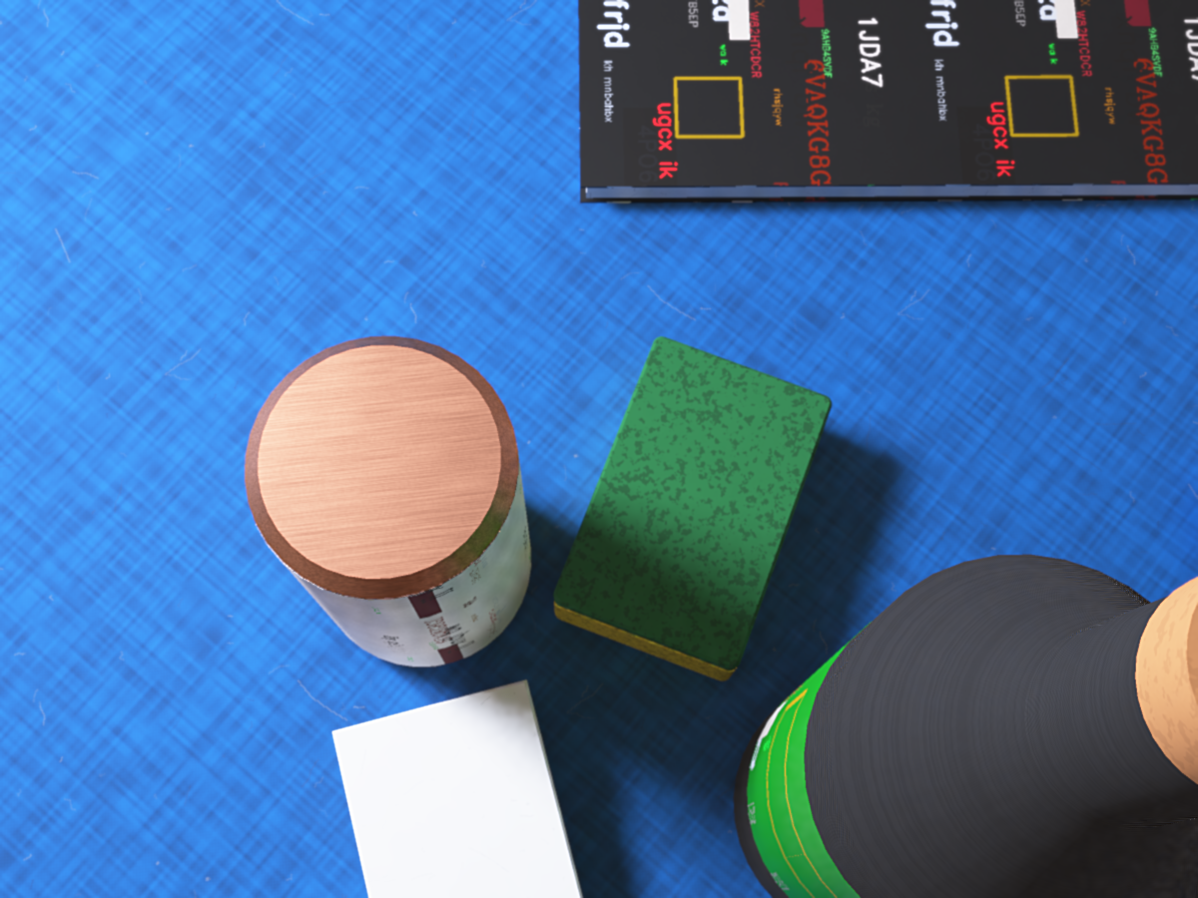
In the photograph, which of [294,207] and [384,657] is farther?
[294,207]

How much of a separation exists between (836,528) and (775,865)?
0.407 ft

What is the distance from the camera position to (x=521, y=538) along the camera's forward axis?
421 mm

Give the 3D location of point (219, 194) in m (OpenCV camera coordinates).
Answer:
(-0.128, -0.086, 0.522)

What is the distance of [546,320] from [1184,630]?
346mm

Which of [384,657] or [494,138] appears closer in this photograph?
[384,657]

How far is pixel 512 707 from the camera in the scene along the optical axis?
45.1 centimetres

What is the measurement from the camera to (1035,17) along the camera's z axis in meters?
0.53

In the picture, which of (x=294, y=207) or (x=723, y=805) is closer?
(x=723, y=805)

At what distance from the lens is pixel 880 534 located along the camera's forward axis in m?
0.49

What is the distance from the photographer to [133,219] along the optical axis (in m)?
0.52

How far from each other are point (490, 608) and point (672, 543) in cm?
6.1

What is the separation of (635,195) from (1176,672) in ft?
1.18

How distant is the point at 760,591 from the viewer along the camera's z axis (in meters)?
0.46

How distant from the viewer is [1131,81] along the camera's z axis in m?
0.53

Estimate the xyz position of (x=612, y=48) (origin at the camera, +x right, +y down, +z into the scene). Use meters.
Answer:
(0.005, -0.136, 0.525)

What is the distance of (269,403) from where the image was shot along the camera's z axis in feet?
1.24

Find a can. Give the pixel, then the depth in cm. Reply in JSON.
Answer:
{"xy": [394, 497], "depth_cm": 36.9}
